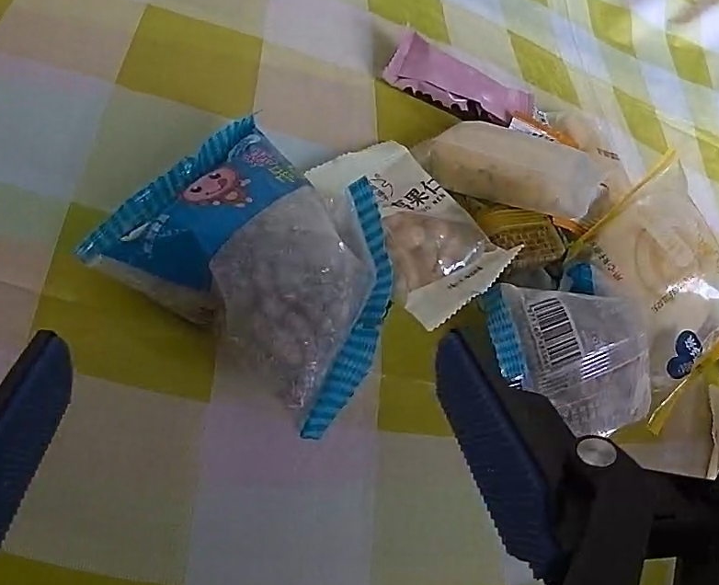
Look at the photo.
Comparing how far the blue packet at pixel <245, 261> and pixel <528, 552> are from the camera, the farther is the blue packet at pixel <245, 261>.
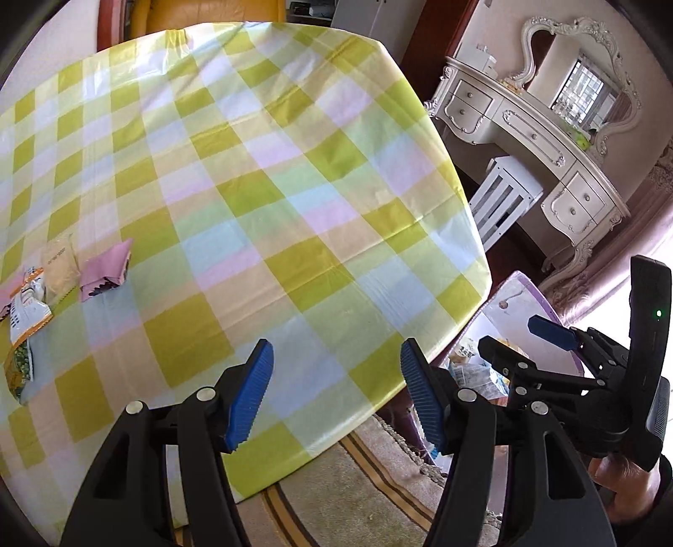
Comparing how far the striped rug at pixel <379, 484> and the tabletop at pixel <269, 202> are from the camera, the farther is the tabletop.
